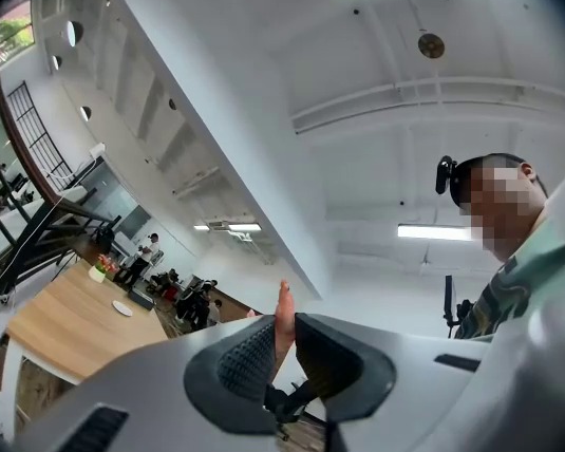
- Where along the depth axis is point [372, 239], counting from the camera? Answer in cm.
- roughly 276 centimeters
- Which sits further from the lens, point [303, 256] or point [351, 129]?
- point [303, 256]
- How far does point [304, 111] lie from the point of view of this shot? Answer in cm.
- roughly 185 centimeters
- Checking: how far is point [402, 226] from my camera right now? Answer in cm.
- roughly 174 centimeters
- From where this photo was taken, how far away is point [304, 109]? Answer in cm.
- roughly 192 centimeters
